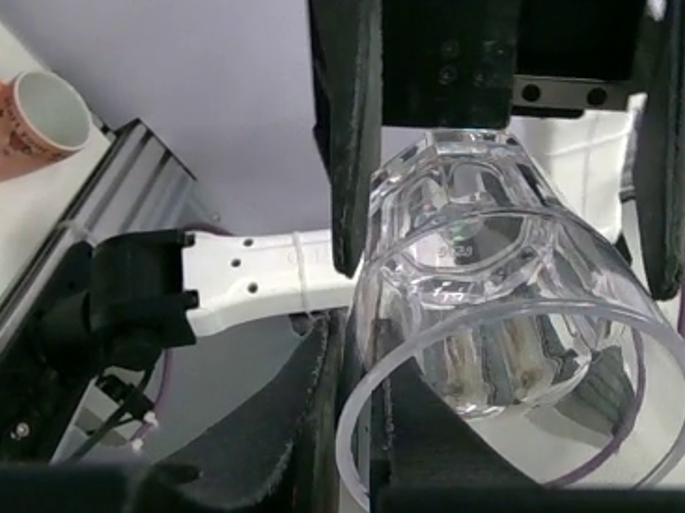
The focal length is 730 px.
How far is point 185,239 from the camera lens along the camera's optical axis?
1.721 ft

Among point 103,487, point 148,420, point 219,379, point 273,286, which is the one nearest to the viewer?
point 103,487

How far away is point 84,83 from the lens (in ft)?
2.528

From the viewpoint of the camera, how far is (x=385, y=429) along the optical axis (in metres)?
0.090

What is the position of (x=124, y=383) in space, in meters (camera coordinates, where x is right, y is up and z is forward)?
(-0.180, -0.105, 0.620)

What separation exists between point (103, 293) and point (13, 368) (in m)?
0.105

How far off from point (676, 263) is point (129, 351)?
42.4cm

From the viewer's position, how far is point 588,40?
0.200 meters

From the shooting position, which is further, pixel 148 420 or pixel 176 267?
pixel 148 420

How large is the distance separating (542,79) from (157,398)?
0.540m

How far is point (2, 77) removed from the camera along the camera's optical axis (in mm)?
664

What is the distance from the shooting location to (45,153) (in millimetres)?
564

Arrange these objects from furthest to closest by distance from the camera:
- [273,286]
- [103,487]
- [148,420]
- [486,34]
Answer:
[148,420], [273,286], [486,34], [103,487]

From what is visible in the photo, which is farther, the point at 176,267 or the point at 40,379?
the point at 40,379

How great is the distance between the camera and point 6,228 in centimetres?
60.6

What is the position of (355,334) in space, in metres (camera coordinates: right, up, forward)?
(0.003, -0.014, 0.133)

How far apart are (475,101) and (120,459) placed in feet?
1.644

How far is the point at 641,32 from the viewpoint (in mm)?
192

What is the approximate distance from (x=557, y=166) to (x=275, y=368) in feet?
1.678

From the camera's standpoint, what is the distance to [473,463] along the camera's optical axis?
78 mm

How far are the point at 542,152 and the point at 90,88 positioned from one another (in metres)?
0.546

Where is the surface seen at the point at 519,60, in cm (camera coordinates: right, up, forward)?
(5.2, 5.7, 20.8)

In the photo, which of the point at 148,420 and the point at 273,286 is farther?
the point at 148,420
